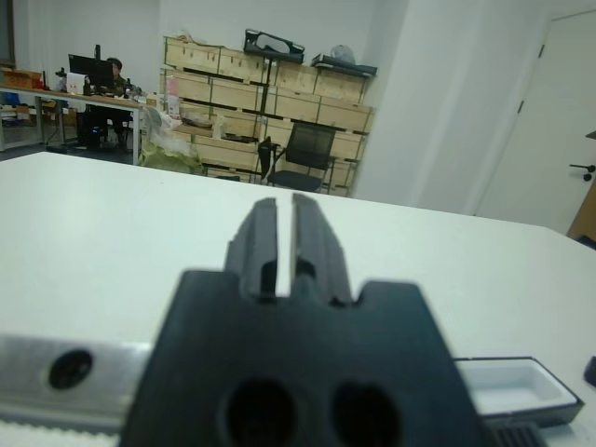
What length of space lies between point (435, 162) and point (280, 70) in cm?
190.7

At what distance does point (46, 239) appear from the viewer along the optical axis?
313mm

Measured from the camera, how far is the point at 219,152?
2.936 metres

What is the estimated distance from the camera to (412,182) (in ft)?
9.309

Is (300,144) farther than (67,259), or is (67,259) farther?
(300,144)

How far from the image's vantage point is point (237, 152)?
2929mm

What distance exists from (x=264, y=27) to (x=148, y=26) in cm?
134.9

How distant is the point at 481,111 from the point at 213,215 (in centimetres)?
308.9

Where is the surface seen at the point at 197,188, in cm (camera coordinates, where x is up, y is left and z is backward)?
(8.0, 18.7, -59.3)

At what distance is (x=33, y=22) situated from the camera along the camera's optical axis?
10.010 ft

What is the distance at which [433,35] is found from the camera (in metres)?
2.440

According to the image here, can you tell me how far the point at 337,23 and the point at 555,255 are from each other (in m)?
3.388

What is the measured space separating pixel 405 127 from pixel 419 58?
60.3 centimetres

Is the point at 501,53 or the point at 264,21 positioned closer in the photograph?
the point at 501,53

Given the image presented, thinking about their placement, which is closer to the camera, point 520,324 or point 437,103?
point 520,324

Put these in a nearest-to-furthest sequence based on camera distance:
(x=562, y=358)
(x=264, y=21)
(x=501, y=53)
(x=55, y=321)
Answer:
(x=55, y=321) < (x=562, y=358) < (x=501, y=53) < (x=264, y=21)

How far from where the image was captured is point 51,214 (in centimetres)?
37.0

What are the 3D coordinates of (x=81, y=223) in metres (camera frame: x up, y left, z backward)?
(0.003, 0.271, -0.365)

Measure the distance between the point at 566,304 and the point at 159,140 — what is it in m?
2.984

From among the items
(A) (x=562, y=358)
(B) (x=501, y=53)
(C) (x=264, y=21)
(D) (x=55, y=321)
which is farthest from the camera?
(C) (x=264, y=21)

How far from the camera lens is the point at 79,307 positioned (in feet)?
0.751

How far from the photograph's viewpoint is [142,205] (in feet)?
1.496

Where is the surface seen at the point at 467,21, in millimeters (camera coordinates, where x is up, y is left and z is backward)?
(1805, -1620, -2376)
